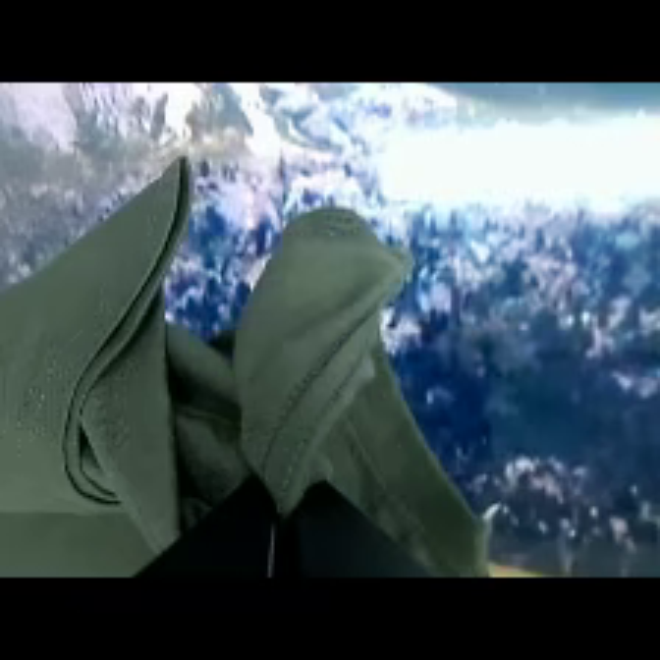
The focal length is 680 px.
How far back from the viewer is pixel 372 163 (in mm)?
302

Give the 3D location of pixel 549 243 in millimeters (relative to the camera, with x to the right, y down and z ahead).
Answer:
(114, -53, 292)

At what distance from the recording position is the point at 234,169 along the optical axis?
1.034 ft

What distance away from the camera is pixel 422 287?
1.006ft

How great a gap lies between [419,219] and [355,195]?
3.1 cm

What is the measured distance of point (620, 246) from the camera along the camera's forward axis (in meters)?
0.286

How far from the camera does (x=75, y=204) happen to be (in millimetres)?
334

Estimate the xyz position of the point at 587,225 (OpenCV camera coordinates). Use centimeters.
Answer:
(12.8, -6.0, 28.8)

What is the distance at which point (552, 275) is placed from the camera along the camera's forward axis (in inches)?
11.58

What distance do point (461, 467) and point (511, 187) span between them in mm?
128

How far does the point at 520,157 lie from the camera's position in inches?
11.38

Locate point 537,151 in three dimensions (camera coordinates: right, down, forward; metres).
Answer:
(0.107, -0.091, 0.287)

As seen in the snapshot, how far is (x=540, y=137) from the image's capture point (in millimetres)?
286

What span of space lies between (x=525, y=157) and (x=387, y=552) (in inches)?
8.50

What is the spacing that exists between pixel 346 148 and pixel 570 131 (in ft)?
0.308

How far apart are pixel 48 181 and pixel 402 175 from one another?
173mm

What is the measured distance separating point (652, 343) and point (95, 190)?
264mm

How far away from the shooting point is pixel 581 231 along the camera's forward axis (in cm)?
28.9
